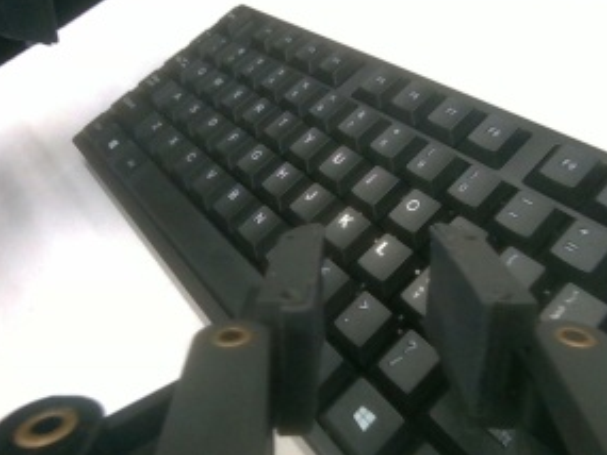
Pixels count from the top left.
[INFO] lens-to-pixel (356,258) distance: 6.1 inches
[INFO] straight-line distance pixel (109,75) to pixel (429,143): 9.5 inches
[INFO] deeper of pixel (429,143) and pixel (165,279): pixel (165,279)
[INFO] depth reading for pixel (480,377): 2.9 inches
